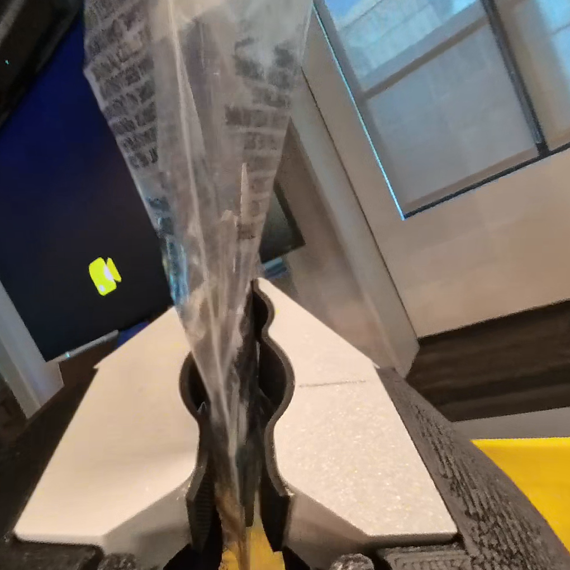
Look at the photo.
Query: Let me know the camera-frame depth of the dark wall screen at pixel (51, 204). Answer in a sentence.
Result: The camera sees the dark wall screen at pixel (51, 204) at a depth of 1.814 meters.
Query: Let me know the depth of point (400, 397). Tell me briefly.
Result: The camera sees point (400, 397) at a depth of 0.090 meters.
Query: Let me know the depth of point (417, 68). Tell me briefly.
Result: The camera sees point (417, 68) at a depth of 2.536 meters.
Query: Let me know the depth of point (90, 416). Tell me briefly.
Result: The camera sees point (90, 416) at a depth of 0.079 meters.
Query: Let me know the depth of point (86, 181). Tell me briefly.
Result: The camera sees point (86, 181) at a depth of 1.668 meters.
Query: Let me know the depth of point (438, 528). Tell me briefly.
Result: The camera sees point (438, 528) at a depth of 0.065 meters.
